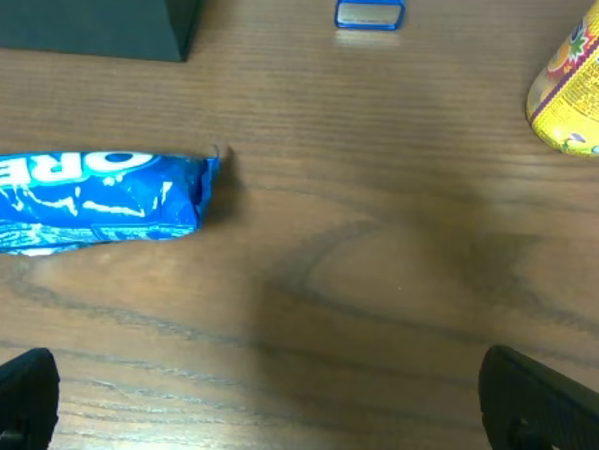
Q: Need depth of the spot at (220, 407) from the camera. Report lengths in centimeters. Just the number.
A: 18.7
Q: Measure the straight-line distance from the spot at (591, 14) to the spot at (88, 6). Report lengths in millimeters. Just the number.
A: 235
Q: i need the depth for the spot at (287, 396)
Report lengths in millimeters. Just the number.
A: 190
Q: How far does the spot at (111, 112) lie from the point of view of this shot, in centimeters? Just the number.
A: 24.3
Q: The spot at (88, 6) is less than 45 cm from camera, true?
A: yep
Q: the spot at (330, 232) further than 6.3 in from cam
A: yep
